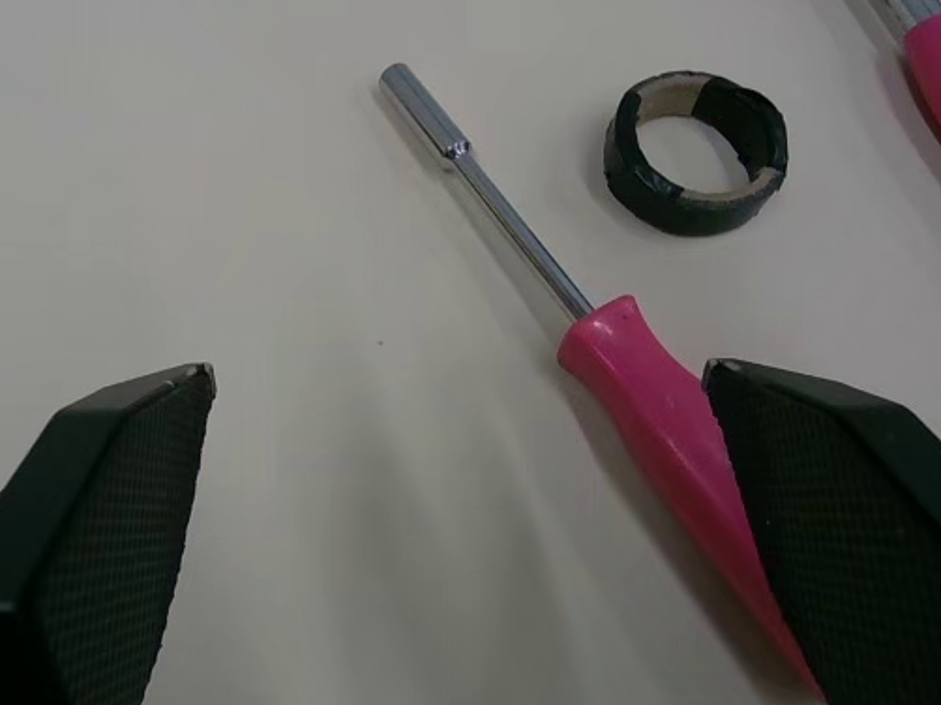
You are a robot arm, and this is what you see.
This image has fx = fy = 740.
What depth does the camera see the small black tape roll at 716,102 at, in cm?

18.9 centimetres.

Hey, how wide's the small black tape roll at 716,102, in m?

0.043 metres.

